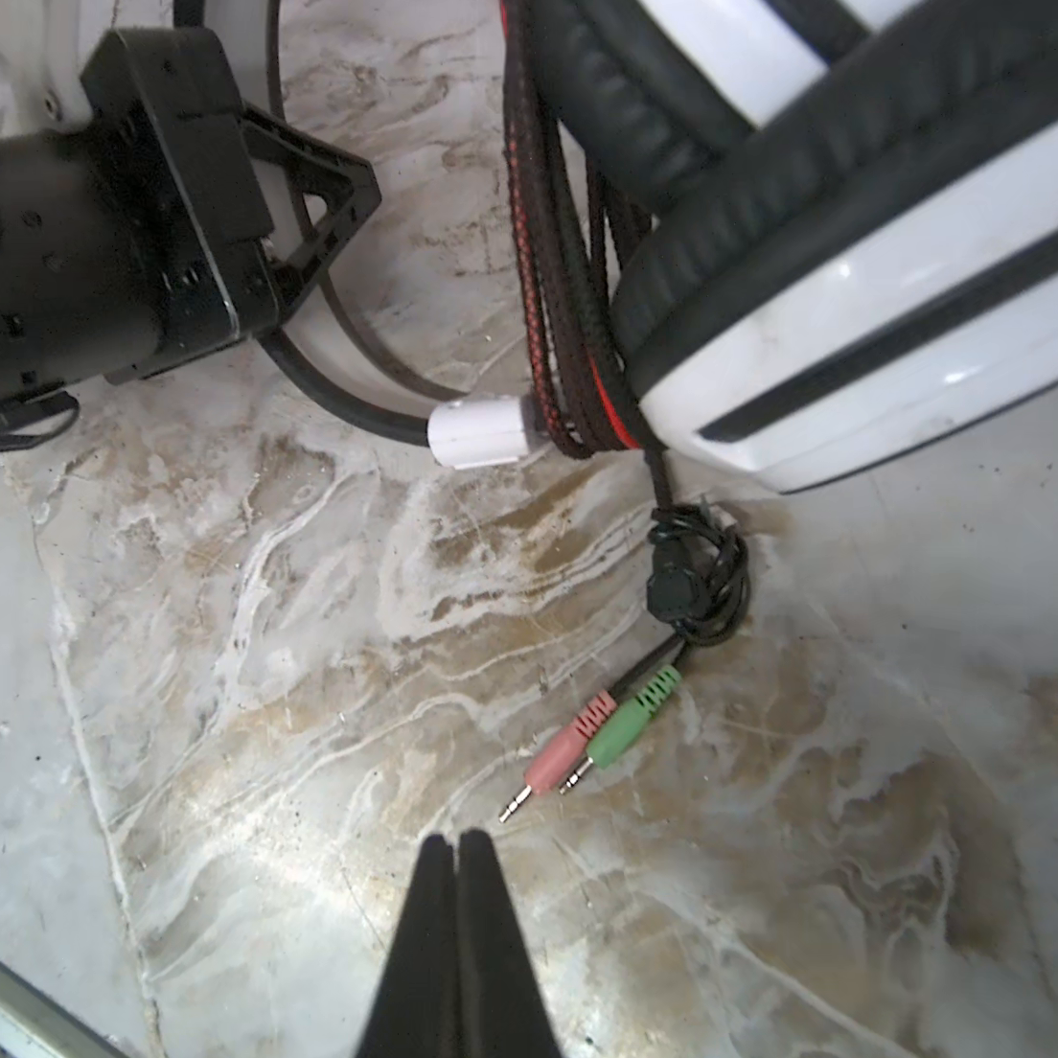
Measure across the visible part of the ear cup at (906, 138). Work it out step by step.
True span ≈ 1.9 cm
Opposite edges: (853, 52), (938, 190)
Span in the image = √((938 - 853)² + (190 - 52)²) = 162 px
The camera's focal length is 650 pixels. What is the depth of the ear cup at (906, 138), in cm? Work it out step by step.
Distance from the camera = focal length × true span / span in the image = 650 × 1.9 / 162 = 7.6 cm
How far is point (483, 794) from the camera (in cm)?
19.8
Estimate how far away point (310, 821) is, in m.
0.209
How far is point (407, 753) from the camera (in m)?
0.207
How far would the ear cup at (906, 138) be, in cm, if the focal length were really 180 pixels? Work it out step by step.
Distance from the camera = focal length × true span / span in the image = 180 × 1.9 / 162 = 2.1 cm
